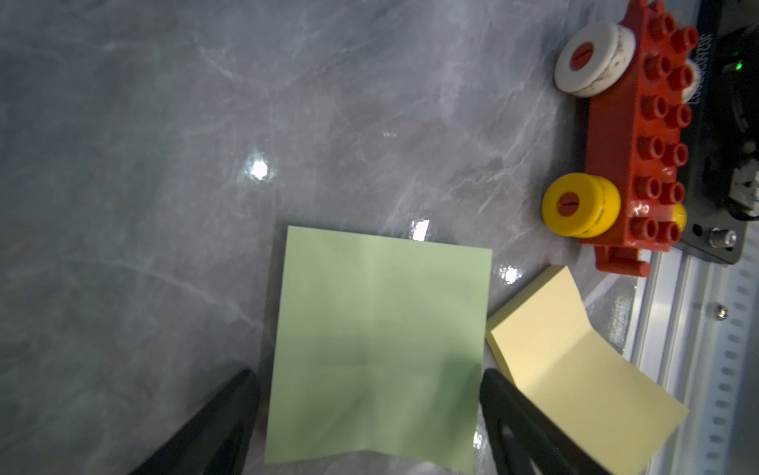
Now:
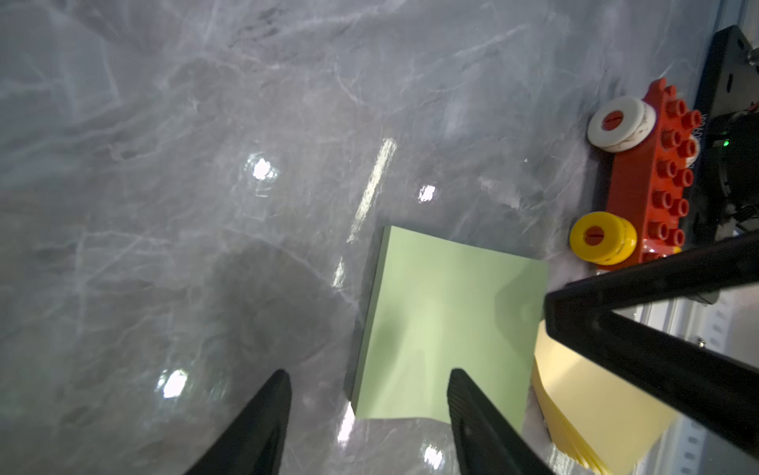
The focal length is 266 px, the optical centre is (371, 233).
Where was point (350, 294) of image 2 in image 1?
[255, 316]
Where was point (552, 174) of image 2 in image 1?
[512, 134]
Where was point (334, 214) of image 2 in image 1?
[219, 222]
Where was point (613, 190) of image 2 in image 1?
[591, 144]
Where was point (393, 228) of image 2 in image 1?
[290, 231]
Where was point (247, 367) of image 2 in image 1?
[128, 421]
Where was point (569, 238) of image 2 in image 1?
[541, 210]
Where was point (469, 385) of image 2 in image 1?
on the gripper
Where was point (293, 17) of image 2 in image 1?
out of view
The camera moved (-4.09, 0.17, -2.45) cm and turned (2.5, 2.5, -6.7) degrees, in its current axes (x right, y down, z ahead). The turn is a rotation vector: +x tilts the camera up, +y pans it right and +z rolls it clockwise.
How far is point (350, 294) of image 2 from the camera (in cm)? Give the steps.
In image 1: (255, 316)
Lens distortion: small
Without the rotation = (255, 316) rotated by (-2.5, -2.5, 6.7) degrees = (229, 315)
Disparity in x = 229 - 350 = -121 px
Pixels from centre = 229 - 371 = -142 px
Depth = (focal length * move right - pixels from centre * move ahead) / disparity = (266 * (-4.09) - (-142) * (-2.45)) / (-121) = (-1087.94 - 347.9) / (-121) = -1435.84 / (-121) = 11.9 cm
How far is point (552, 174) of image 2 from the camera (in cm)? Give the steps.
In image 1: (512, 134)
Lens distortion: small
Without the rotation = (512, 134) rotated by (-2.5, -2.5, 6.7) degrees = (505, 165)
Disparity in x = 505 - 552 = -47 px
Pixels from centre = 505 - 371 = 134 px
Depth = (focal length * move right - pixels from centre * move ahead) / disparity = (266 * (-4.09) - 134 * (-2.45)) / (-47) = (-1087.94 - (-328.3)) / (-47) = -759.64 / (-47) = 16.2 cm
